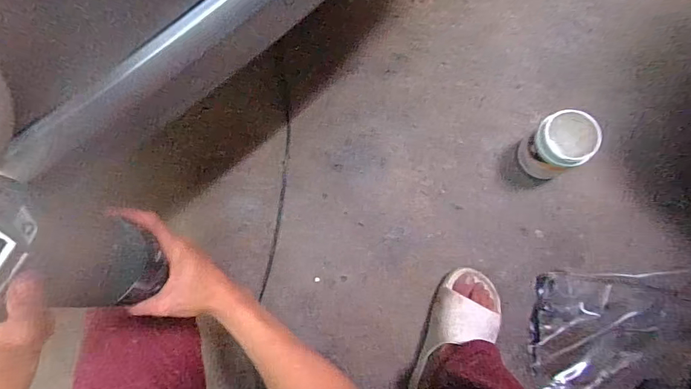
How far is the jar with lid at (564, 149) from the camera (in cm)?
70.8
